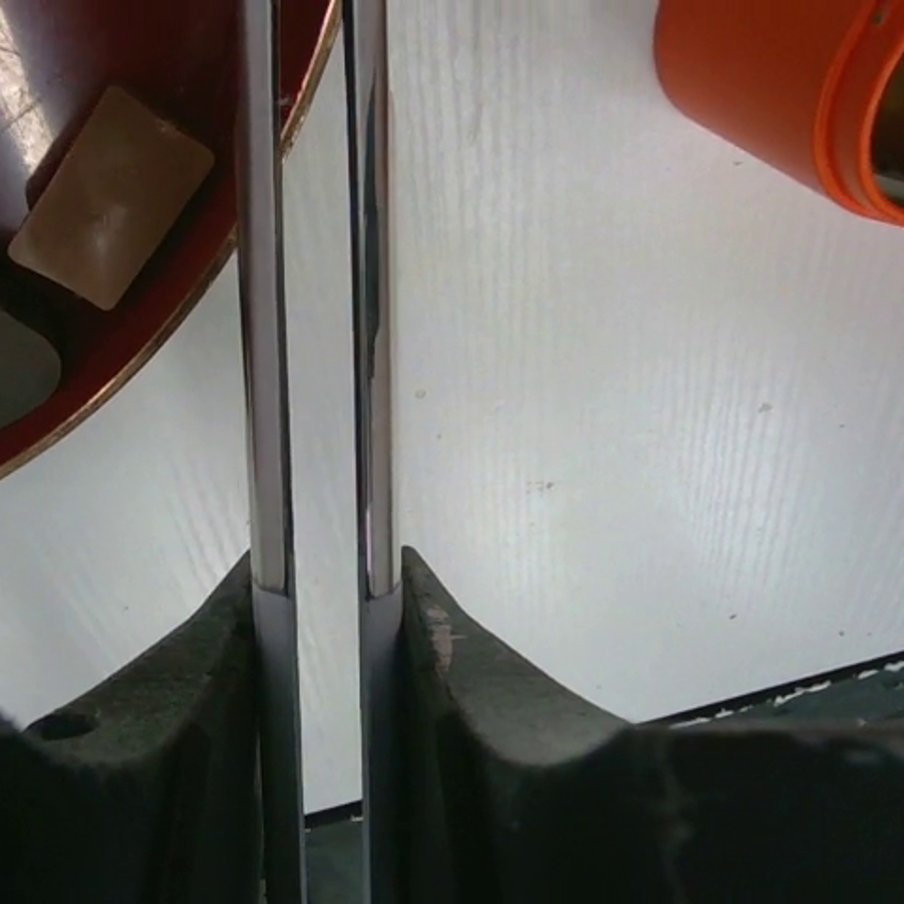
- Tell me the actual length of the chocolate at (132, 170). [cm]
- 3.5 centimetres.
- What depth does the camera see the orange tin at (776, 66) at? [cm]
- 12.8 centimetres.
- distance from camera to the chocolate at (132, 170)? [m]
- 0.141 metres.
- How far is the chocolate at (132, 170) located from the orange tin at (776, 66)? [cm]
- 10.7 centimetres.
